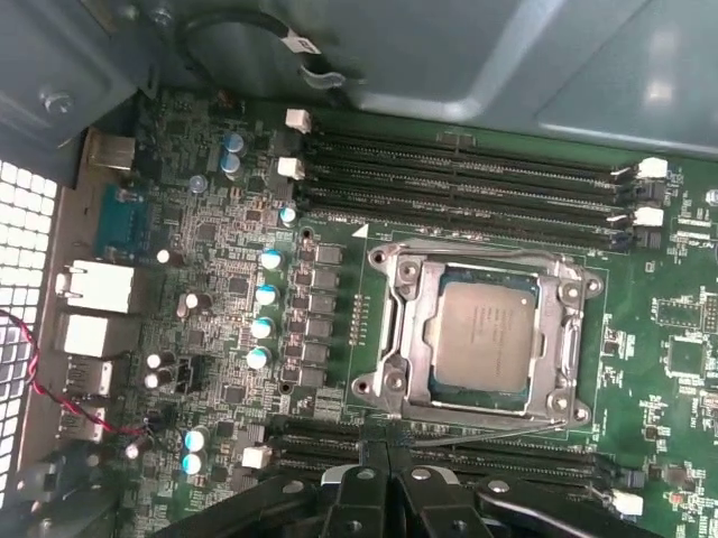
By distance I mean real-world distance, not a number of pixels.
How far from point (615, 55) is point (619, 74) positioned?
0.012 metres

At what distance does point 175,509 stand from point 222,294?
0.094 meters

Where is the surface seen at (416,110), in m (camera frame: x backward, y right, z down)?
(-0.198, 0.026, -0.074)

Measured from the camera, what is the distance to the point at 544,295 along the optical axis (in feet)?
0.621

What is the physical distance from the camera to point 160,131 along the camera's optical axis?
7.77 inches

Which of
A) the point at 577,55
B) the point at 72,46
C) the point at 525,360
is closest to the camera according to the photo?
the point at 72,46

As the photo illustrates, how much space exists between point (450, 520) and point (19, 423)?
5.89 inches

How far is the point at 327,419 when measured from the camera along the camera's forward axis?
19.1cm

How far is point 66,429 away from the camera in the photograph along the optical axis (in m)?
0.173

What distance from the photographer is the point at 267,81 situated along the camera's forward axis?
185 millimetres

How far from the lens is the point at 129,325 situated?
17.9cm

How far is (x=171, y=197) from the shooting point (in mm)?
195

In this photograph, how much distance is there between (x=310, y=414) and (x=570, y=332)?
0.384 feet

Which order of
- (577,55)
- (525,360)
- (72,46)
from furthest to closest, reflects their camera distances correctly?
(525,360)
(577,55)
(72,46)

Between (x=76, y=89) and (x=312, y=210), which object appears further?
(x=312, y=210)

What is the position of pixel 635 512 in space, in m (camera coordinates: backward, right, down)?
(-0.173, 0.109, 0.094)

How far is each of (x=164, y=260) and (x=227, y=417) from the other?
0.072 meters

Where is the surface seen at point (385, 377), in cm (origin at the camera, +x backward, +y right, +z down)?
(-18.6, 1.1, 4.3)

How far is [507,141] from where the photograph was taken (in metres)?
0.200

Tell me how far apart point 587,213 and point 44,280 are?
218 mm

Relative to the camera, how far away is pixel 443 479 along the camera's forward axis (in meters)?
0.109

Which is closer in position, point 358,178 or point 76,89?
point 76,89

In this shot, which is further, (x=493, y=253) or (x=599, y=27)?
(x=493, y=253)
